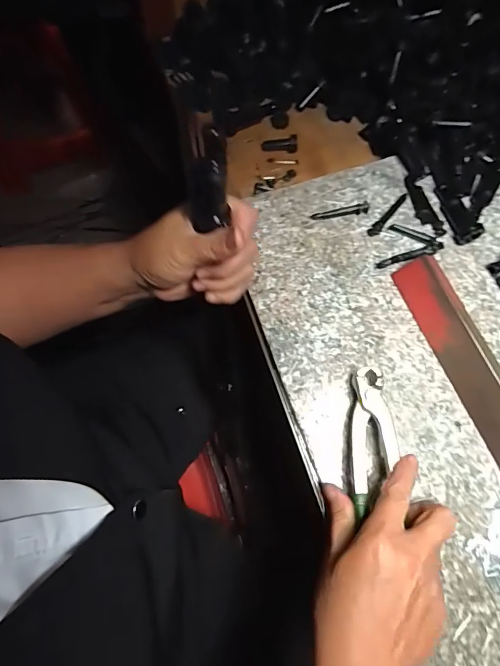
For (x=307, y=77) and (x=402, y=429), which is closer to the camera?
(x=402, y=429)

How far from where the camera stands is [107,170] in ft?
4.520

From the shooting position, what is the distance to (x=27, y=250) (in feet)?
1.201

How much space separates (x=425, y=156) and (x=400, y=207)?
65 millimetres

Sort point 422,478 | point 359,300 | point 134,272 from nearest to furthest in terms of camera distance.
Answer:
point 134,272
point 422,478
point 359,300

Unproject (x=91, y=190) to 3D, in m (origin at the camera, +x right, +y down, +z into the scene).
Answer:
(-0.540, -0.484, 1.445)

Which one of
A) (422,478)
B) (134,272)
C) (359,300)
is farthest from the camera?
(359,300)

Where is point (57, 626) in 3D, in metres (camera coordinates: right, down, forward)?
(-0.103, 0.157, 0.227)

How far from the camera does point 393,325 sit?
39.9cm

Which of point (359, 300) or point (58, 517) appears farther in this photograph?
point (359, 300)

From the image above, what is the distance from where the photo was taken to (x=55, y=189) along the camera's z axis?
56.34 inches

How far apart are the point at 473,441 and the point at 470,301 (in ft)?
0.435

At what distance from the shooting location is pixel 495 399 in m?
0.356

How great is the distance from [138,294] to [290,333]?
14.0 cm

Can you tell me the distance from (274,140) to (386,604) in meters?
0.450

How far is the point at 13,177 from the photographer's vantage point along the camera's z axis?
1.385 metres

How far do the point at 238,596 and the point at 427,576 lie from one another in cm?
26.5

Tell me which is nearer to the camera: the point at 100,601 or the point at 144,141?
the point at 100,601

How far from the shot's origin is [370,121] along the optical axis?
489 millimetres

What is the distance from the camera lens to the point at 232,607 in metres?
0.459

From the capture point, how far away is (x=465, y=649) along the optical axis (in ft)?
1.062

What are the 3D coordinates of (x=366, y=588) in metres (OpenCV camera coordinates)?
(0.072, 0.158, 0.263)

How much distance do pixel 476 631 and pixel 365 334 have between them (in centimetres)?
24.7
